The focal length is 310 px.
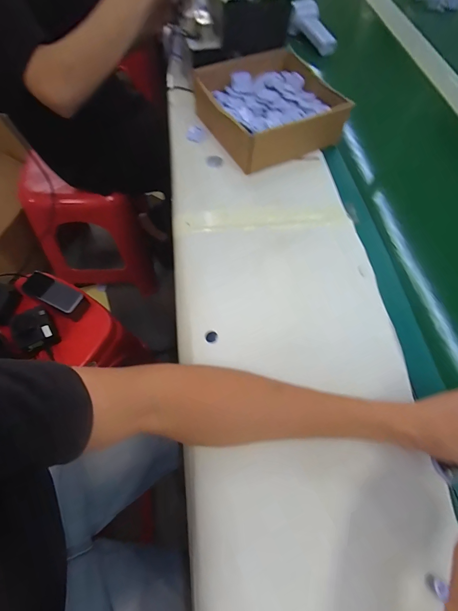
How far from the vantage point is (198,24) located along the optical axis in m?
0.557

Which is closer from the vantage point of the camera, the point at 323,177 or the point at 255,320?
the point at 255,320

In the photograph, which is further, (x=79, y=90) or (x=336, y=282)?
(x=79, y=90)

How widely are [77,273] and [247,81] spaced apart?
0.781 metres

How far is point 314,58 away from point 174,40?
1.199ft

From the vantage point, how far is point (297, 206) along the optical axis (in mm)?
485

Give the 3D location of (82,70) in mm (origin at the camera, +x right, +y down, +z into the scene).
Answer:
(-245, -391, 519)

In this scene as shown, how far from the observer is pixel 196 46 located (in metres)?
0.558

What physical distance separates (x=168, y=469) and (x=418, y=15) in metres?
1.403

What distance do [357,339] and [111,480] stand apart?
16.08 inches

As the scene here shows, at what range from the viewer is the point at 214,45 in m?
0.551

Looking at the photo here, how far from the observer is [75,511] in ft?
1.388

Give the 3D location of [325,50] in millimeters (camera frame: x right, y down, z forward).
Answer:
(226, -597, 730)

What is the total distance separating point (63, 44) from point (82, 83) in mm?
58

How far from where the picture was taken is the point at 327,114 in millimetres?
476

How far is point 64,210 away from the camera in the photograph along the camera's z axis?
0.847 metres

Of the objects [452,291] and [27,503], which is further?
[452,291]

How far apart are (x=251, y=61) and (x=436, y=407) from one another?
61.2 centimetres

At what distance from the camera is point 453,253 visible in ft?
1.684

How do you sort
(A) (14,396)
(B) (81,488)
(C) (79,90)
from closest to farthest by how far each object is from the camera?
(A) (14,396), (B) (81,488), (C) (79,90)

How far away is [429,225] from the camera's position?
52.9 cm

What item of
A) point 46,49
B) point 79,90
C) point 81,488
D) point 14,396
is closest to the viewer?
point 14,396

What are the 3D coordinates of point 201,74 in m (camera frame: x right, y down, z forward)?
(-0.047, -0.397, 0.538)
